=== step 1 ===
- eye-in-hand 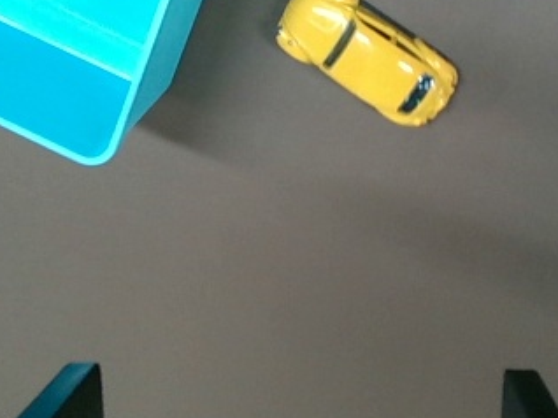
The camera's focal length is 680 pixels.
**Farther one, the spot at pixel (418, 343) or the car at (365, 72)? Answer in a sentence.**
Of the pair the spot at pixel (418, 343) and the car at (365, 72), the one farther out is the spot at pixel (418, 343).

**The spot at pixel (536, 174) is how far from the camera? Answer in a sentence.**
From the look of it, the spot at pixel (536, 174) is 0.399 m from the camera.

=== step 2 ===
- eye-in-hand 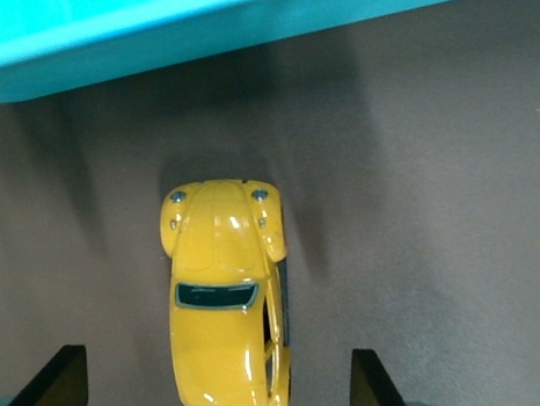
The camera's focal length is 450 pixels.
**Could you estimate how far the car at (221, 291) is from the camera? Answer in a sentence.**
From the viewpoint of this photo, the car at (221, 291) is 0.159 m away.

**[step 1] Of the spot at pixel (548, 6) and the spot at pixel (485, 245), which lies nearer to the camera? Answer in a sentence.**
Of the spot at pixel (548, 6) and the spot at pixel (485, 245), the lower depth value goes to the spot at pixel (548, 6).

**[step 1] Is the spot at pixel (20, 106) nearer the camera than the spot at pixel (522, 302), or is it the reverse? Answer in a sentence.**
Of the spot at pixel (20, 106) and the spot at pixel (522, 302), nearest the camera position is the spot at pixel (20, 106).

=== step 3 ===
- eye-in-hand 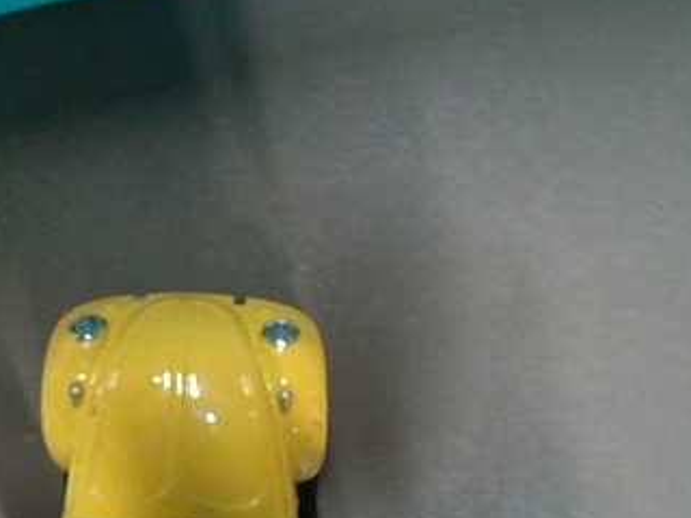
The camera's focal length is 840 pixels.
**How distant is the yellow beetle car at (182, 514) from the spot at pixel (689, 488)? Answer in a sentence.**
The 3D distance between the spot at pixel (689, 488) and the yellow beetle car at (182, 514) comes to 0.094 m.

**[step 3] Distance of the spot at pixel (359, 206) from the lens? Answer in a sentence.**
The spot at pixel (359, 206) lies at roughly 0.150 m from the camera.

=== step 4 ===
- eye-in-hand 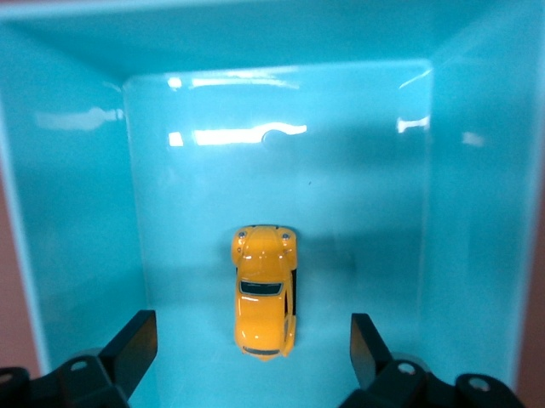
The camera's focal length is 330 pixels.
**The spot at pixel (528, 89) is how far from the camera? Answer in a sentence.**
From the lens, the spot at pixel (528, 89) is about 0.148 m away.

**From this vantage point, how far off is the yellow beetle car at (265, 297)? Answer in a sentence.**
From the look of it, the yellow beetle car at (265, 297) is 0.220 m from the camera.

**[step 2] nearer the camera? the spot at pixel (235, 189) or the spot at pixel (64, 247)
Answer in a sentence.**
Comparing how far the spot at pixel (235, 189) and the spot at pixel (64, 247) are from the camera, the nearer is the spot at pixel (235, 189).

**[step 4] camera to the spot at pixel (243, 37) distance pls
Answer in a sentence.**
Looking through the camera, the spot at pixel (243, 37) is about 0.175 m away.

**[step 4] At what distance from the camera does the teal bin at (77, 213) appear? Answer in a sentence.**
The picture puts the teal bin at (77, 213) at a depth of 0.193 m.

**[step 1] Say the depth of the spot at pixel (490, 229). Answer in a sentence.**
The camera's distance to the spot at pixel (490, 229) comes out to 0.418 m.

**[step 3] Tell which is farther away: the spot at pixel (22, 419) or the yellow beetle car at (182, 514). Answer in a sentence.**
Given the spot at pixel (22, 419) and the yellow beetle car at (182, 514), the farther one from the lens is the spot at pixel (22, 419).

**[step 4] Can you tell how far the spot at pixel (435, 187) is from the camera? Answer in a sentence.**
Seen from the camera, the spot at pixel (435, 187) lies at a depth of 0.224 m.

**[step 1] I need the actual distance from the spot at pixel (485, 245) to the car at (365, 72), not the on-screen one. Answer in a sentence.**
The spot at pixel (485, 245) and the car at (365, 72) are 0.141 m apart.

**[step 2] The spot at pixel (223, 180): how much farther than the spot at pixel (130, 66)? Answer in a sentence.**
The additional distance from the camera to the spot at pixel (223, 180), beyond the spot at pixel (130, 66), is 0.029 m.

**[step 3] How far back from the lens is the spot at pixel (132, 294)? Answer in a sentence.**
From the lens, the spot at pixel (132, 294) is about 0.150 m away.

